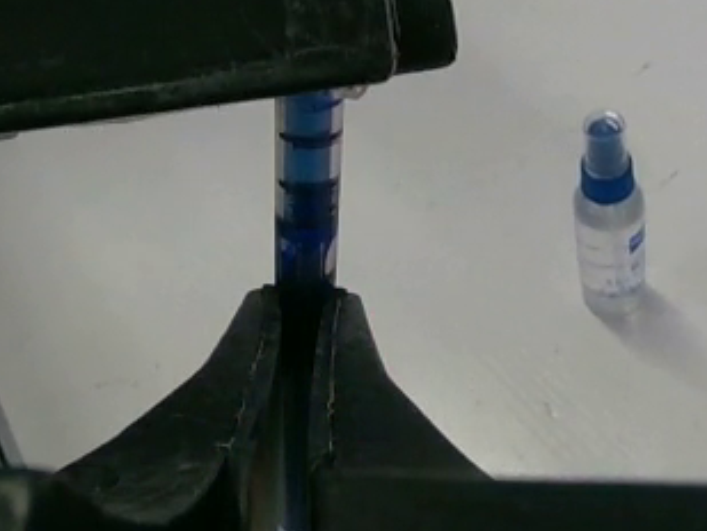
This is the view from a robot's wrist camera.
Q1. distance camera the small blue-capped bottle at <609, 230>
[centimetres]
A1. It's about 40.3 cm away.

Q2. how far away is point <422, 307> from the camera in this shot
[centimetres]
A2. I'd say 49.3 cm.

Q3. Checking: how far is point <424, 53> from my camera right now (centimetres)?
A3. Somewhere near 14.1 cm.

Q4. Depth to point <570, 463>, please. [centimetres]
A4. Roughly 42.6 cm from the viewpoint.

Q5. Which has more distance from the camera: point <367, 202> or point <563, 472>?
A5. Point <367, 202> lies farther out.

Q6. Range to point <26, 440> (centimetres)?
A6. Roughly 50.8 cm from the viewpoint.

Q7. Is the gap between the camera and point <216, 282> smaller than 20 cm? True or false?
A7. false

